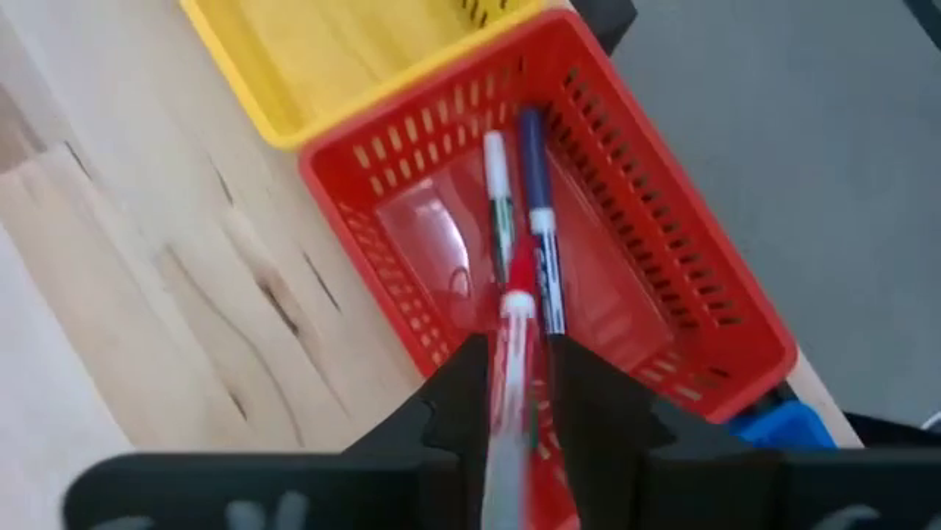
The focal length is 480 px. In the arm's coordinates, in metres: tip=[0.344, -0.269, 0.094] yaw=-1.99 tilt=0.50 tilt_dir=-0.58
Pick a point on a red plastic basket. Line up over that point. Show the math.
Red plastic basket: at (662, 280)
Where the gripper would land: (475, 340)
Offset right in the image ≈ 0.082 m
Offset up in the image ≈ 0.027 m
Image right, in the arm's axes = (cos(yaw), sin(yaw)) = (cos(-1.99), sin(-1.99)) = (-0.407, -0.913)
Image up, in the arm's axes = (-sin(yaw), cos(yaw)) = (0.913, -0.407)
Move = offset right · image right + offset up · image up = 0.082 · (-0.407, -0.913) + 0.027 · (0.913, -0.407) = (-0.009, -0.086) m
Goal = tip + move = (0.344, -0.269) + (-0.009, -0.086) = (0.335, -0.355) m
Length of the move = √((-0.009)² + (-0.086)²) = 0.086 m
Lined up before moving (within 0.02 m)? 0.086 ≥ 0.02, so no
